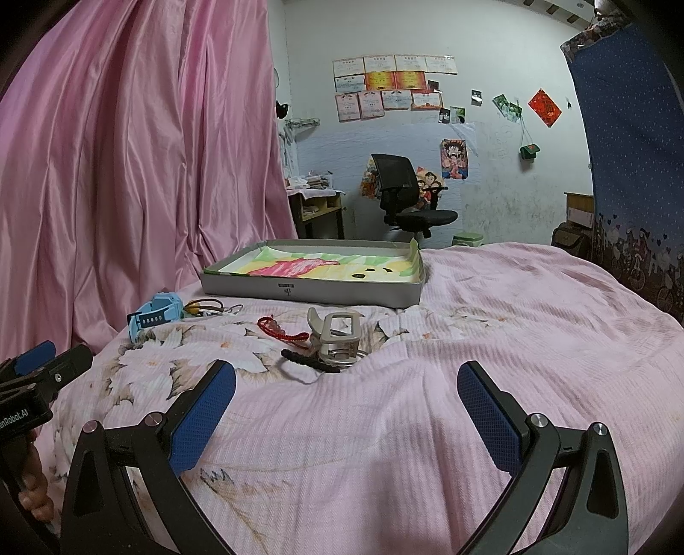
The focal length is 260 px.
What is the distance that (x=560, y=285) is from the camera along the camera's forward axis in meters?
0.35

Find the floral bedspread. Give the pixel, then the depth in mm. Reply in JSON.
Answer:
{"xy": [492, 325], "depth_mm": 264}

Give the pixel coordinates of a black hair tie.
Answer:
(310, 363)

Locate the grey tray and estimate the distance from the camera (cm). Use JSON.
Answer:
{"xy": [312, 291], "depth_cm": 35.0}

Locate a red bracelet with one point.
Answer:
[278, 330]

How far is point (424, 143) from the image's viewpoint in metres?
1.96

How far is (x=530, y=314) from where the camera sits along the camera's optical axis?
28.7 centimetres

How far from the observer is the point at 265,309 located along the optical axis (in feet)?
1.04

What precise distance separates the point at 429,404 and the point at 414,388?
20 millimetres

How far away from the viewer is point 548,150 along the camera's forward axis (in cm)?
167.7

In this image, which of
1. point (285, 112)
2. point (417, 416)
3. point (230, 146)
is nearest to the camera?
point (417, 416)

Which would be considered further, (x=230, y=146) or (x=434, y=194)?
(x=434, y=194)

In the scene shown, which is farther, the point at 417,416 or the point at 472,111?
the point at 472,111

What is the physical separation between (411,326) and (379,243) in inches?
12.31

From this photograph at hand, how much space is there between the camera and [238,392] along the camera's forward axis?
16.6cm

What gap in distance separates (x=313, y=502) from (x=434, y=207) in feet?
7.31

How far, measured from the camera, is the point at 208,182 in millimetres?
941

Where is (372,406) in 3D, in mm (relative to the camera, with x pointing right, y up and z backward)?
(18, -74, -153)

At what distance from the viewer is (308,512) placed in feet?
0.27

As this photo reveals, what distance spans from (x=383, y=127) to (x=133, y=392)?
2.41 metres

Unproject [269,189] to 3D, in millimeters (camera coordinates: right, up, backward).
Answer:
(-354, 466, -1148)
